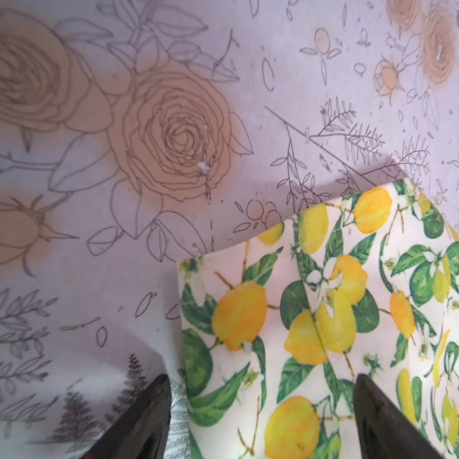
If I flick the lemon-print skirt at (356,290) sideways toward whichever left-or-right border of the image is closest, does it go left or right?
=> Right.
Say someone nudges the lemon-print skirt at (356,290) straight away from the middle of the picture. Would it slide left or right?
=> Right.
